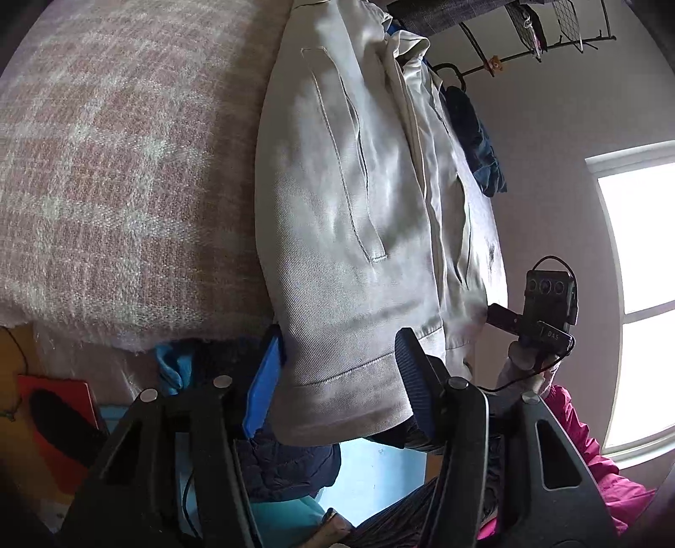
Depth estimate for the spot at (370, 194), please.
1: 30.6 centimeters
2: 57.2 centimeters
3: 8.8 centimeters
4: 16.4 centimeters
Answer:
4: 16.4 centimeters
Estimate the distance between the camera and the spot at (240, 143).
1: 24.5 centimeters
2: 13.6 centimeters
Answer:
2: 13.6 centimeters
Which is the closer of the two, the spot at (303, 79) or the spot at (465, 87)?
1: the spot at (303, 79)
2: the spot at (465, 87)
Answer:
1: the spot at (303, 79)
What's the distance from my viewpoint to the spot at (357, 418)?
1: 26.0 centimeters
2: 53.4 centimeters
3: 6.2 centimeters
4: 12.7 centimeters
Answer:
4: 12.7 centimeters
How far is the spot at (263, 262) from where the picture was taken?
1: 7.6 centimeters
2: 11.7 centimeters
3: 4.9 centimeters
4: 3.2 centimeters
Answer:
2: 11.7 centimeters
what depth is the spot at (158, 83) at
1: 9.9 centimeters
2: 4.9 centimeters
Answer:
1: 9.9 centimeters
